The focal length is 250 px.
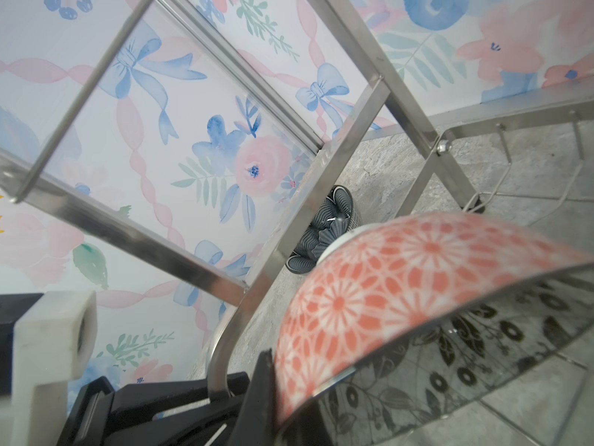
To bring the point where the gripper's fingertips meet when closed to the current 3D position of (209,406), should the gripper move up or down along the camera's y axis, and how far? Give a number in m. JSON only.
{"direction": "down", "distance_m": 0.051}

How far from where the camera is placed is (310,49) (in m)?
0.397

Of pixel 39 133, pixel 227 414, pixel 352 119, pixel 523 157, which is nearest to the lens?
pixel 227 414

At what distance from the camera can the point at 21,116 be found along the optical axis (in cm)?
37.4

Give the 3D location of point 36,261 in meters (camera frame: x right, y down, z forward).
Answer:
(-0.453, 0.062, 0.405)

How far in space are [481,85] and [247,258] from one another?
0.501 meters

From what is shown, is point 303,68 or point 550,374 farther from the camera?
point 303,68

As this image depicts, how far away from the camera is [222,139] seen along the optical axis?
537 mm

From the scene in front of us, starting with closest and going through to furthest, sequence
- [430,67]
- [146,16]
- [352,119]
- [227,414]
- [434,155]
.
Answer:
[227,414] < [352,119] < [434,155] < [430,67] < [146,16]

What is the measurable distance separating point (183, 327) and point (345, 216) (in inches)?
17.59

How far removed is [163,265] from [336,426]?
108mm

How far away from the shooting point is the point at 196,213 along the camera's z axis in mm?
529

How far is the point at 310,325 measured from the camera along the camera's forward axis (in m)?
0.064

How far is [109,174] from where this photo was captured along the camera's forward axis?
1.452 ft

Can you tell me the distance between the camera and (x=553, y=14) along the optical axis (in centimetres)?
22.2

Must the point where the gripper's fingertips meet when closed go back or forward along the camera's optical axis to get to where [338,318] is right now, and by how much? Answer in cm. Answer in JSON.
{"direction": "back", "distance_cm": 3.5}

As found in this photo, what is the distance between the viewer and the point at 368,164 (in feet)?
1.291

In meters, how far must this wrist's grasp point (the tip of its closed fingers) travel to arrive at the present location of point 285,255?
0.068

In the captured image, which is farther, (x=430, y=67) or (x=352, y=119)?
(x=430, y=67)

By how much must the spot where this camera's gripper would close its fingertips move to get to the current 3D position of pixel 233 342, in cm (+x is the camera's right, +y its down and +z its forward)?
(-3.2, 1.7, 5.5)

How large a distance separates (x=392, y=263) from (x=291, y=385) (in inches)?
1.48

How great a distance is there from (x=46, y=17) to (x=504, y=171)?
2.182 ft

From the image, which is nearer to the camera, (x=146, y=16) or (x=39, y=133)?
(x=39, y=133)

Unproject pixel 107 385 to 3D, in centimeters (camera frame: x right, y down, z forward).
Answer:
(-12.9, 10.3, 16.1)

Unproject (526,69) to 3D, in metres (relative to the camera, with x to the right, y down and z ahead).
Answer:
(0.227, -0.143, 0.263)

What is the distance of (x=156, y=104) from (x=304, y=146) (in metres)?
0.328

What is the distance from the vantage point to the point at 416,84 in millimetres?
344
